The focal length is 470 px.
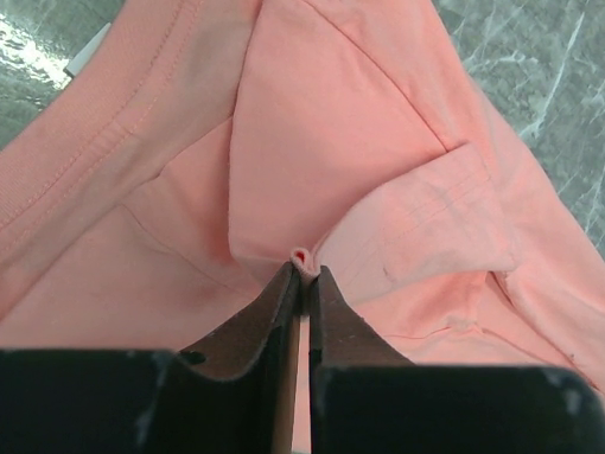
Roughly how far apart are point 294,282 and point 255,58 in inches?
4.64

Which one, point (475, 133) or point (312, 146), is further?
point (475, 133)

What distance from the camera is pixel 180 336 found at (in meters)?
0.222

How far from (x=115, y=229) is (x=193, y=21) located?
93 mm

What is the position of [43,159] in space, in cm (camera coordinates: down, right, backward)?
(-2.5, -9.7, -17.7)

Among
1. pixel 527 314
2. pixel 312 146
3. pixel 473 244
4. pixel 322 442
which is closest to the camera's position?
pixel 322 442

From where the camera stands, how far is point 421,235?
0.765 ft

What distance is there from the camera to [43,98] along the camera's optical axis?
0.175m

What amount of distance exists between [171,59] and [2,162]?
0.244 ft

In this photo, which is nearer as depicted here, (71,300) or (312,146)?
(71,300)

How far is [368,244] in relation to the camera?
0.718ft

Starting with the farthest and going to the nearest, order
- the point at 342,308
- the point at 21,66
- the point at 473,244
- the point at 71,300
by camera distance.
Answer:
the point at 473,244
the point at 71,300
the point at 21,66
the point at 342,308

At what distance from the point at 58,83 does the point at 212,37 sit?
0.210 ft

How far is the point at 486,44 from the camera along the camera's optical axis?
11.27 inches

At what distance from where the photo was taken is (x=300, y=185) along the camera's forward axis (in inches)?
8.45

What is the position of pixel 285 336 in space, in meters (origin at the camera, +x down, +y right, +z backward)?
(0.020, -0.003, -0.088)

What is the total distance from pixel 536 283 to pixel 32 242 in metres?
0.316

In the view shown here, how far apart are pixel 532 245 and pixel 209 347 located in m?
0.303

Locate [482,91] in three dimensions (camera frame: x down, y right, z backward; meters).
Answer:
(-0.081, 0.108, -0.271)

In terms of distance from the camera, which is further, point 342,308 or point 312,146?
point 312,146

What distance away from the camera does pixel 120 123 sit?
0.619 ft

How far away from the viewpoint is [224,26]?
20.1 centimetres

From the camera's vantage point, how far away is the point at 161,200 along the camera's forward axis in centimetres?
20.3
